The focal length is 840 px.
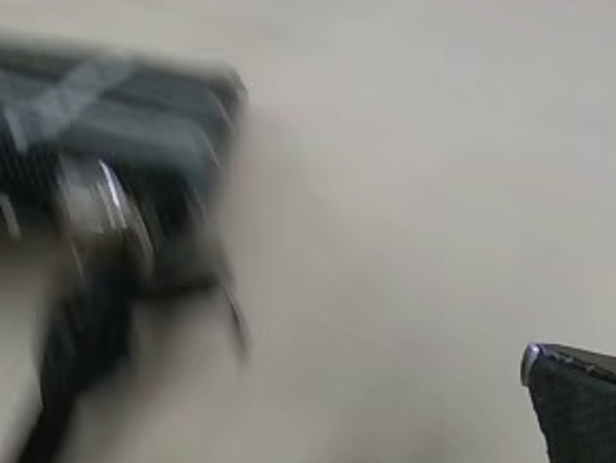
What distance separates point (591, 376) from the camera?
94mm

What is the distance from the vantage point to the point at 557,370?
10.2 cm

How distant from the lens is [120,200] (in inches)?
5.45

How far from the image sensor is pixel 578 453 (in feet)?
0.32

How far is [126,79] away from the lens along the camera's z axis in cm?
18.1
